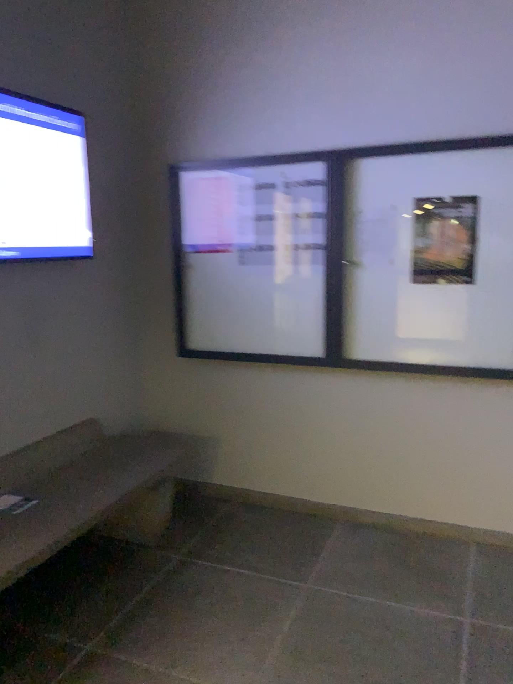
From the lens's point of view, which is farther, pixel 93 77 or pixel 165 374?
pixel 165 374

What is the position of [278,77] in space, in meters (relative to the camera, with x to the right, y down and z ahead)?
(0.12, -1.35, 2.99)

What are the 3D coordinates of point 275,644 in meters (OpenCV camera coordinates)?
(0.08, 1.20, 2.21)

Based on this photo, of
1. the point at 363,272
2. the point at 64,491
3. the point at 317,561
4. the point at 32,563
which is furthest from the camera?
the point at 363,272

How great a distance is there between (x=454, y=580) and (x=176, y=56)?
307 centimetres

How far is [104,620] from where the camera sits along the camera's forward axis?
2.34 meters

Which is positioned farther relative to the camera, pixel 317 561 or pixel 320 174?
pixel 320 174

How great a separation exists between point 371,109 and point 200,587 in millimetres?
2421

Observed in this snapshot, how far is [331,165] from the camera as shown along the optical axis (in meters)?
2.92

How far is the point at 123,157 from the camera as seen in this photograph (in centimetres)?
329

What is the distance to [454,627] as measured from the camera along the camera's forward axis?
2270 mm

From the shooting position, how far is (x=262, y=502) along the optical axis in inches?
132

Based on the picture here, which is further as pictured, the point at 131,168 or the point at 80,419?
the point at 131,168

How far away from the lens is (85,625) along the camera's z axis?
2.31m

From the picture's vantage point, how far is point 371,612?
7.82 ft

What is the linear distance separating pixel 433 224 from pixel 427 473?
129 cm

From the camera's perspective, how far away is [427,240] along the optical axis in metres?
2.81

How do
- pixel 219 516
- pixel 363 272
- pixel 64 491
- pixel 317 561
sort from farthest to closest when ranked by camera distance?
pixel 219 516 > pixel 363 272 > pixel 317 561 > pixel 64 491

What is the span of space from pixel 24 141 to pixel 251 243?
4.14ft

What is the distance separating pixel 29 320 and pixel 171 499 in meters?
1.25

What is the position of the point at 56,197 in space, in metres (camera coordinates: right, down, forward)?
(-0.94, -0.65, 2.68)

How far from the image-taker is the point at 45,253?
8.65 feet

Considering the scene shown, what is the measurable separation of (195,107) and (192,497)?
7.50 feet
